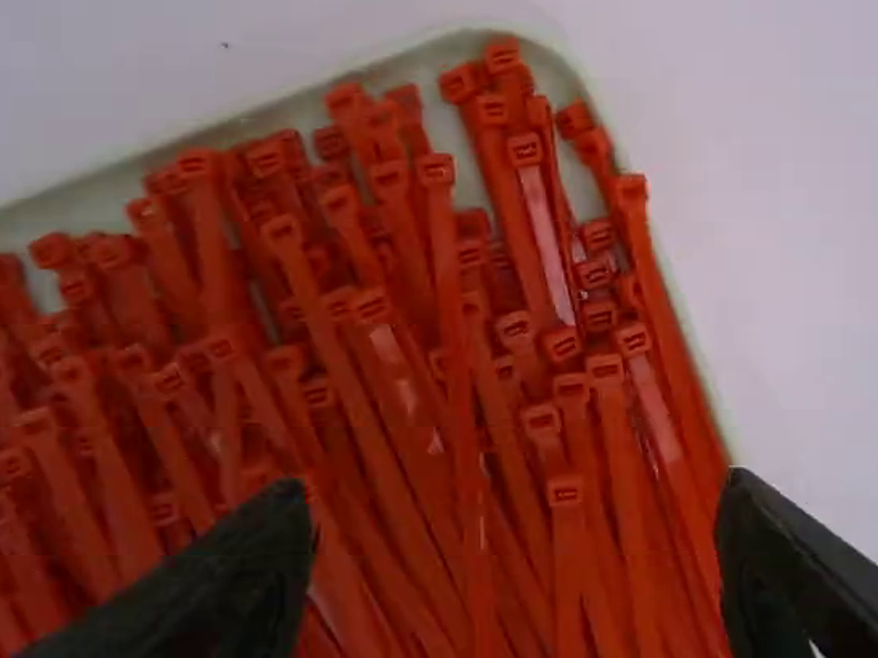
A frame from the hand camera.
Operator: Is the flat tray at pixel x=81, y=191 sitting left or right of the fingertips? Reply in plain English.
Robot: To grasp the flat tray at pixel x=81, y=191, the jaws have to slide left.
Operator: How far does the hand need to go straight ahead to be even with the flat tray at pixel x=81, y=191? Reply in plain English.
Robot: The approach depth from the fingertips to the flat tray at pixel x=81, y=191 is about 8.8 cm.
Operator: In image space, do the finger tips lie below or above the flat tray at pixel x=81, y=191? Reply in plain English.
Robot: In the photo, the finger tips are below the flat tray at pixel x=81, y=191.
